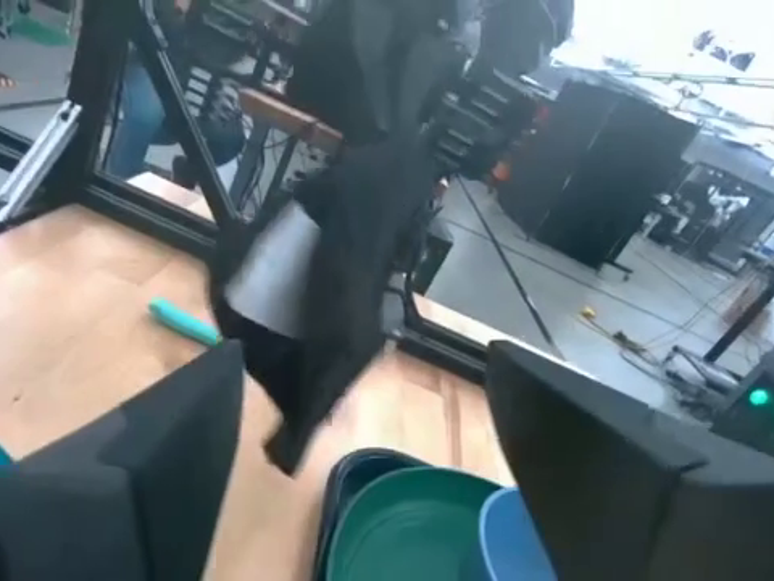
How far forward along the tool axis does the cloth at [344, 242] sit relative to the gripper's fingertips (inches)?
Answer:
3.2 inches
